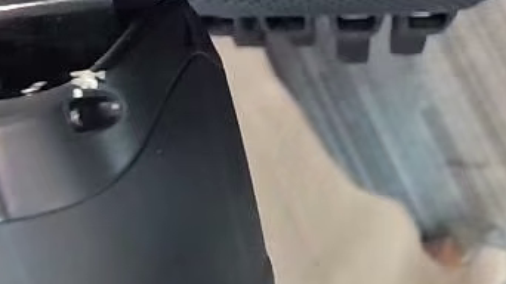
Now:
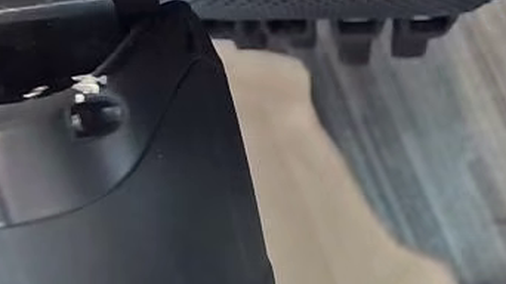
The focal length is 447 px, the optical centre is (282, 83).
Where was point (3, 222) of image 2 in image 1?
moved
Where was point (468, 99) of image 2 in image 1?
hidden
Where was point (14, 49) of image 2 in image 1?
on the gripper
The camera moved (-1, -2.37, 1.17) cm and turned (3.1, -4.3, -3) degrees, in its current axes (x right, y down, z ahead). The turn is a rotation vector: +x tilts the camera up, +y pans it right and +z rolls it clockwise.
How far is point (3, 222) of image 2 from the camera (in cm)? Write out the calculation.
In image 1: it moved, so can't triangulate
Depth: about 4.9 cm
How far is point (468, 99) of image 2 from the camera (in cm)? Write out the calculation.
In image 1: hidden, so can't triangulate
Depth: about 64.6 cm
